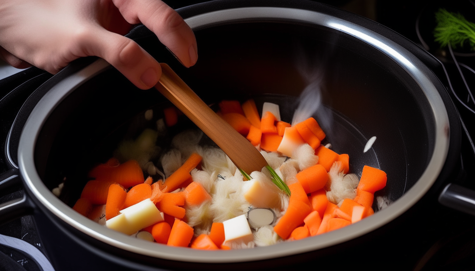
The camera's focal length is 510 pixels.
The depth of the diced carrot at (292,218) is 12.5 inches.
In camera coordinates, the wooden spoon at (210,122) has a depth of 13.6 inches.
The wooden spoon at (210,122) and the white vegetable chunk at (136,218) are 3.1 inches apart.
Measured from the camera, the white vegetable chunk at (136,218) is 12.5 inches away.
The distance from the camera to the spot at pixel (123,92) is 14.4 inches.
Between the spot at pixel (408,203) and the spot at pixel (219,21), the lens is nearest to the spot at pixel (408,203).
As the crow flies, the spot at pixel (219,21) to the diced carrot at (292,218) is 6.0 inches.
